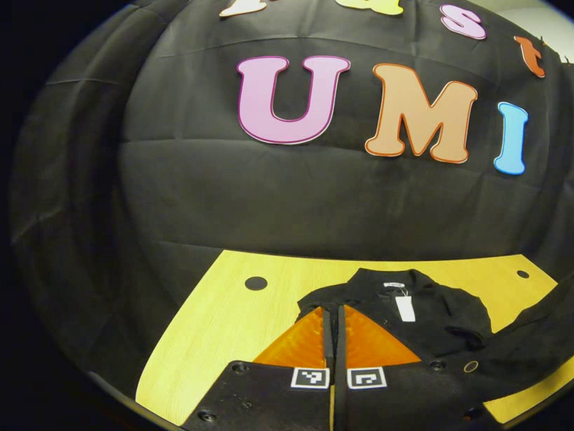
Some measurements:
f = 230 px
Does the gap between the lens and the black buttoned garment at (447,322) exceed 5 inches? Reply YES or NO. YES
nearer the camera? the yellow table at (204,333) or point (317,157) the yellow table at (204,333)
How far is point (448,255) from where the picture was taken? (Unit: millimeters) 604 millimeters
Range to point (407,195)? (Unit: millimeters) 560 millimeters
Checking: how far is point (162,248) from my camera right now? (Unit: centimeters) 69.2 centimeters
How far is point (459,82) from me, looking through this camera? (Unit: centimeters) 37.8 centimeters
